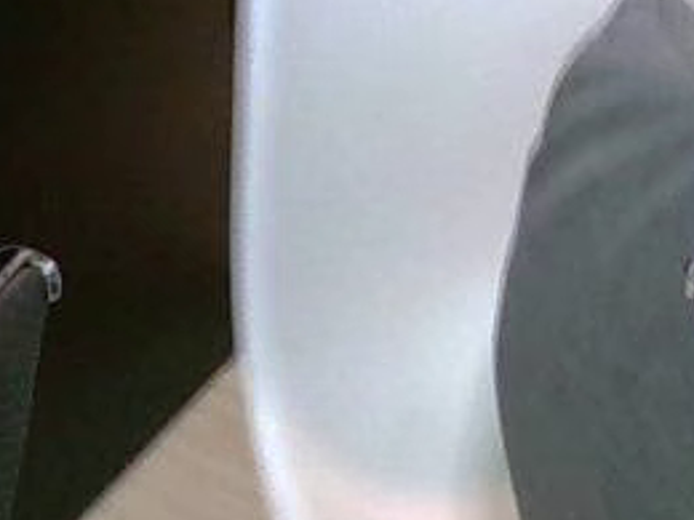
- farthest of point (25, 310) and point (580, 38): Point (580, 38)
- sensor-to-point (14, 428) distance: 4 inches
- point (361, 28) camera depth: 21 inches
